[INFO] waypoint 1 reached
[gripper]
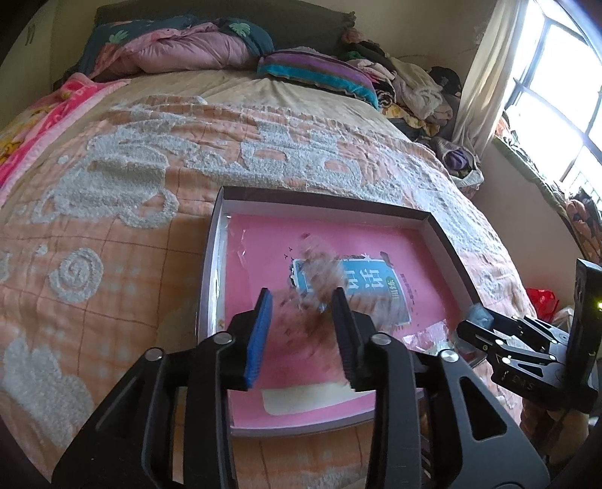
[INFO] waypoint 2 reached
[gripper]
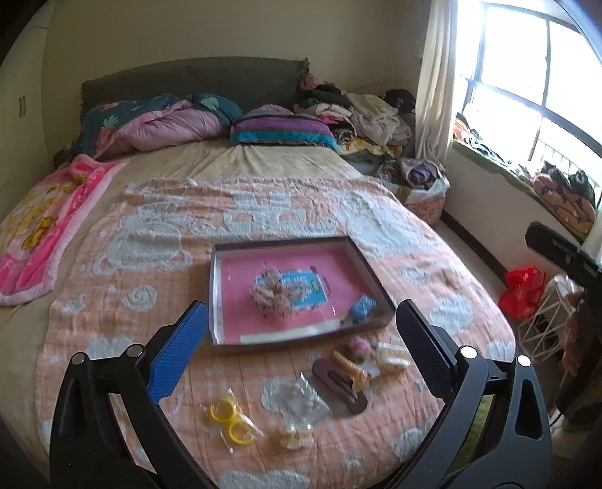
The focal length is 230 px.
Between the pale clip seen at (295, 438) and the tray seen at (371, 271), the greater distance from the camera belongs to the tray.
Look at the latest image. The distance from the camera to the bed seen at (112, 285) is 13.9 in.
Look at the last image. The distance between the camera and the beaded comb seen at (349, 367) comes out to 11.6 in.
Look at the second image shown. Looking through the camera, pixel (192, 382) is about 10.1 in away.
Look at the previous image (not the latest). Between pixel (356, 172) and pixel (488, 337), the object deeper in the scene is pixel (356, 172).
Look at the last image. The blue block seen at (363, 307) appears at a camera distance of 14.9 in.
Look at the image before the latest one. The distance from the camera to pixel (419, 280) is 10.4 in.
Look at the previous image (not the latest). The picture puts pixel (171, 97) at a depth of 17.1 in.
